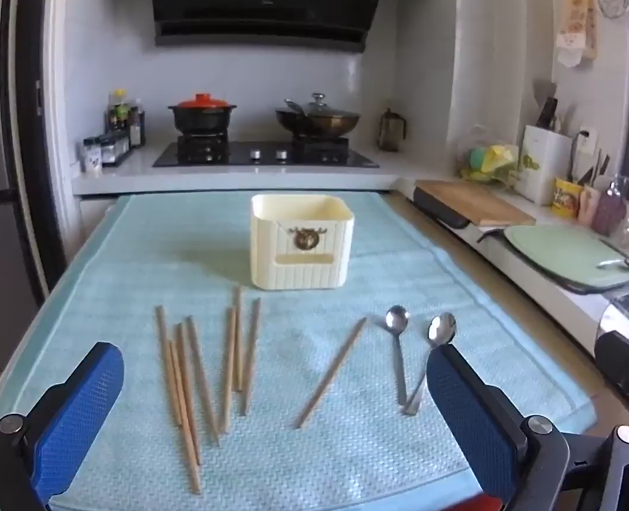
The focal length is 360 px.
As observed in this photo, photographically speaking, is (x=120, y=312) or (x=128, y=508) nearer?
(x=128, y=508)

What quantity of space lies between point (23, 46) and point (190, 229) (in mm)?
721

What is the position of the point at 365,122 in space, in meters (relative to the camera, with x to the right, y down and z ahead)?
(0.249, -0.620, 1.619)

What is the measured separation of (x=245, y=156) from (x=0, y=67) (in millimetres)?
884

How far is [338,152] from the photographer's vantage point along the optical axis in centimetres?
129.6

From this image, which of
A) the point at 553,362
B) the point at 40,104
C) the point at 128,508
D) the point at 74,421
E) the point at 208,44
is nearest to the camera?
the point at 74,421

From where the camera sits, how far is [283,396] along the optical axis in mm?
399

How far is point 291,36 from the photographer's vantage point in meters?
1.293

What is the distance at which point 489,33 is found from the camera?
42.06 inches

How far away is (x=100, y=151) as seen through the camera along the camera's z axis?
3.134 feet

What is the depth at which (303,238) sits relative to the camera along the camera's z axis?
56.5 cm

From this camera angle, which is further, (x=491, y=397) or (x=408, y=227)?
(x=408, y=227)

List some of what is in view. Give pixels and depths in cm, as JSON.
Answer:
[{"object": "cream utensil holder", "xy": [303, 245], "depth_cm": 57.1}, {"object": "single chopstick", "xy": [330, 373], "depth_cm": 44.1}, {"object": "light blue towel", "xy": [135, 242], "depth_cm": 70.5}]

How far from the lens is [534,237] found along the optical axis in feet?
2.367

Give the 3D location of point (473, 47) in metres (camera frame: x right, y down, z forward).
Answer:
(0.607, -0.746, 1.084)

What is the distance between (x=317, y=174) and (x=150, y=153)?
25.36 inches

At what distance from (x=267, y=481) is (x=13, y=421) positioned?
11.58 inches

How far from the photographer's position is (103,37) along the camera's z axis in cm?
103.5
